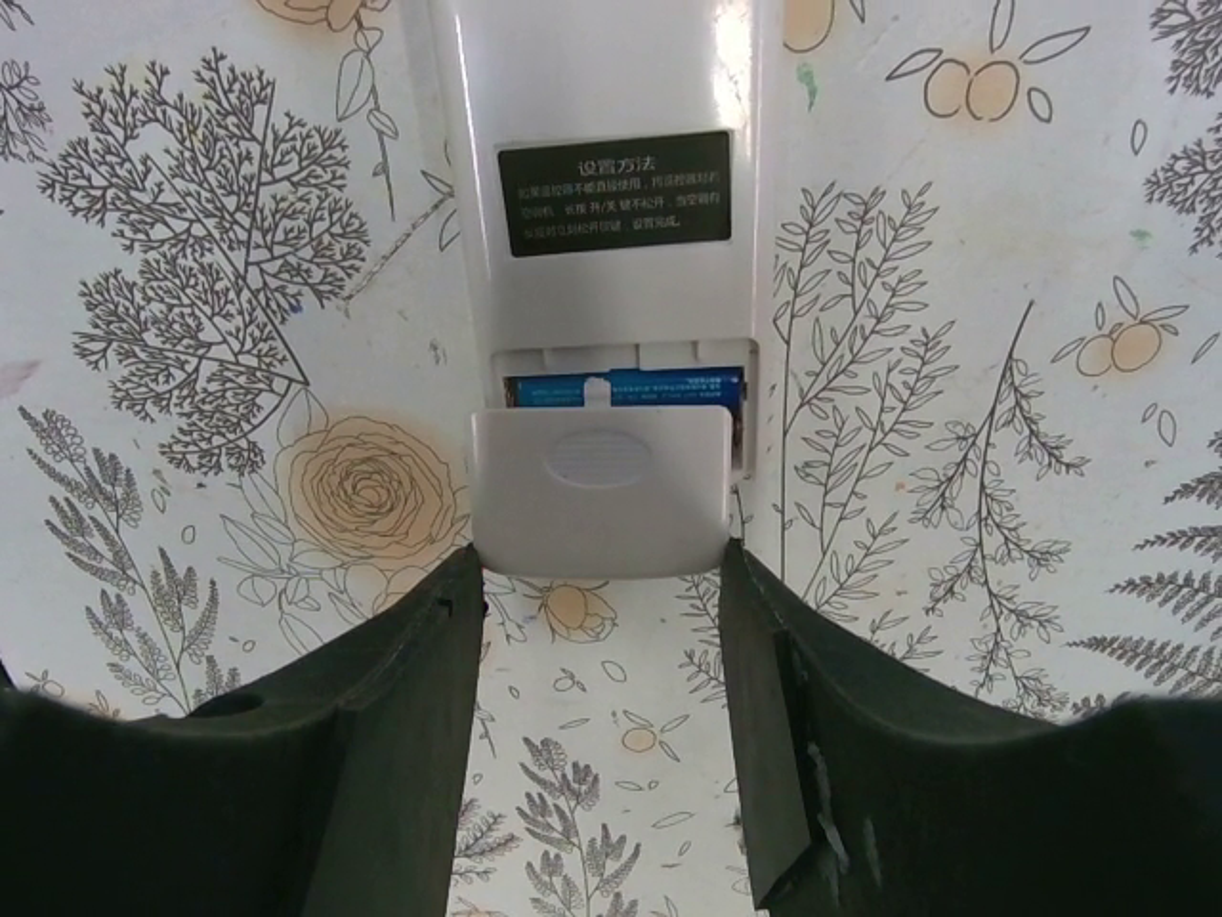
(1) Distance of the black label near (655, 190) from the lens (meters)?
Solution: 0.120
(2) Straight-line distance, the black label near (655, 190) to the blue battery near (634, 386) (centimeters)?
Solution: 3.6
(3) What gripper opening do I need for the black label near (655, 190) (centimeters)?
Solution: 1.6
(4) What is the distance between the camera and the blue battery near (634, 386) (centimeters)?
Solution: 14.1
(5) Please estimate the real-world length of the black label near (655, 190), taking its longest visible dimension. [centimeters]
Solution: 3.6
